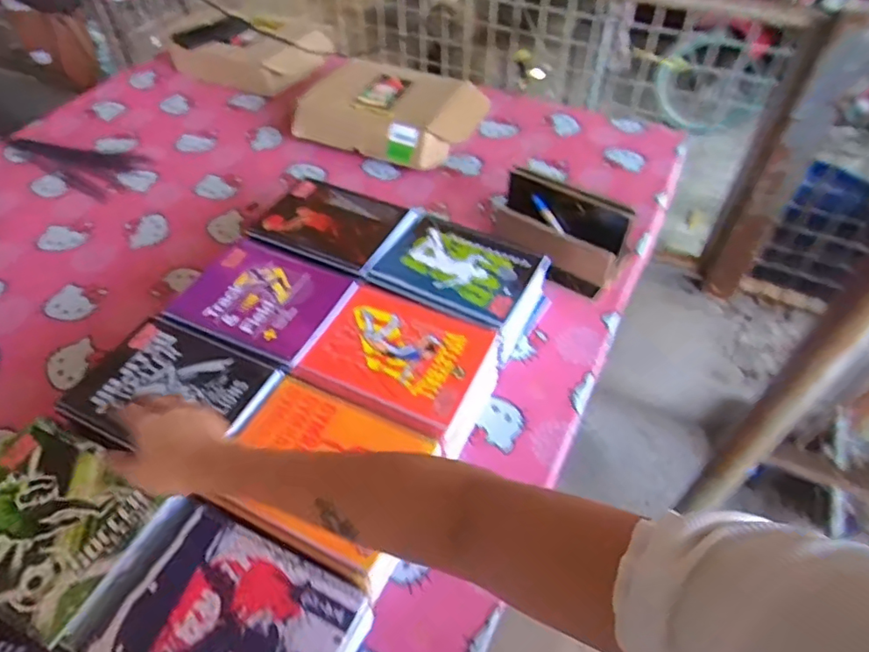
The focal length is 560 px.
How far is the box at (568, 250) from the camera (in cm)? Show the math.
Edges: (494, 209), (621, 259)
Physical span ~ 20.6 cm
Apparent span = sqrt((621 - 494)**2 + (259 - 209)**2) = 136 px
Depth = focal length * physical span / apparent span = 560 * 20.6 / 136 = 84.8 cm
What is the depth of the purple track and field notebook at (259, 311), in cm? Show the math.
Edges: (161, 314), (356, 283)
Physical span ~ 25.4 cm
Apparent span = sqrt((356 - 161)**2 + (314 - 283)**2) = 197 px
Depth = focal length * physical span / apparent span = 560 * 25.4 / 197 = 72.2 cm
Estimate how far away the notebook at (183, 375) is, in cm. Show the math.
Edges: (56, 408), (283, 373)
Physical span ~ 26.2 cm
Apparent span = sqrt((283 - 56)**2 + (408 - 373)**2) = 230 px
Depth = focal length * physical span / apparent span = 560 * 26.2 / 230 = 63.8 cm
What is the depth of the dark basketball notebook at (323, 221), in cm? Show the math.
Edges: (247, 232), (418, 214)
Physical span ~ 24.9 cm
Apparent span = sqrt((418 - 247)**2 + (232 - 214)**2) = 172 px
Depth = focal length * physical span / apparent span = 560 * 24.9 / 172 = 81.1 cm
